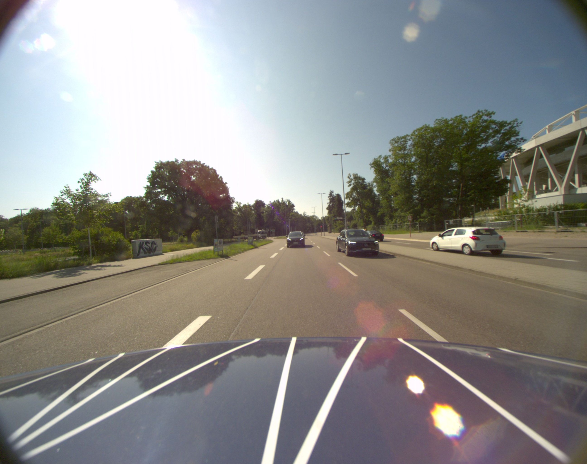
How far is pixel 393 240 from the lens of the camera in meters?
27.5

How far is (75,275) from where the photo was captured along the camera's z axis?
9.80 meters

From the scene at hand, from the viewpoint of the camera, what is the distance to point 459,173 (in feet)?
157

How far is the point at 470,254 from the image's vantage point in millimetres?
11657

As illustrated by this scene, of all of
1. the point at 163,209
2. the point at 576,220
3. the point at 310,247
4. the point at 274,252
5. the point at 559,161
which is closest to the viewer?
the point at 274,252

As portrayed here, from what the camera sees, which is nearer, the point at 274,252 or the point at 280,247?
the point at 274,252

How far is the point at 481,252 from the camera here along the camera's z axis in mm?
9797

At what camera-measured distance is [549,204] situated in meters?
25.6

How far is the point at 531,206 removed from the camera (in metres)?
27.8

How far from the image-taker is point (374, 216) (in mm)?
66028

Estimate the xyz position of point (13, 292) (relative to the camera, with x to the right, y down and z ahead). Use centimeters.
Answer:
(-948, 197, 695)

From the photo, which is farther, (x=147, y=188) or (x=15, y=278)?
(x=147, y=188)

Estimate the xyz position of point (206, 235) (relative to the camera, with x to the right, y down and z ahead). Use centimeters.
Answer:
(-1373, 10, 3204)

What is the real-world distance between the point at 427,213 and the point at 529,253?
32668 mm

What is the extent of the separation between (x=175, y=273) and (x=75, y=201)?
36.0ft

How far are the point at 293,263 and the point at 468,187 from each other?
167ft

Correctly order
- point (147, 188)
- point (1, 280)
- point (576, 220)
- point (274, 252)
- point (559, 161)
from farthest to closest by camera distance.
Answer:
point (559, 161) > point (147, 188) > point (576, 220) > point (274, 252) > point (1, 280)

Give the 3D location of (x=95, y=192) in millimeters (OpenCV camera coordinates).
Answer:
(-14969, -3107, 15531)

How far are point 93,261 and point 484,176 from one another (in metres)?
63.5

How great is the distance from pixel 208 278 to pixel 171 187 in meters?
43.5

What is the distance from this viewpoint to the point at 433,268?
839cm

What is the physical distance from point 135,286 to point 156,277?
156cm

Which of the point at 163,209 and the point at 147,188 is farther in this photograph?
the point at 147,188
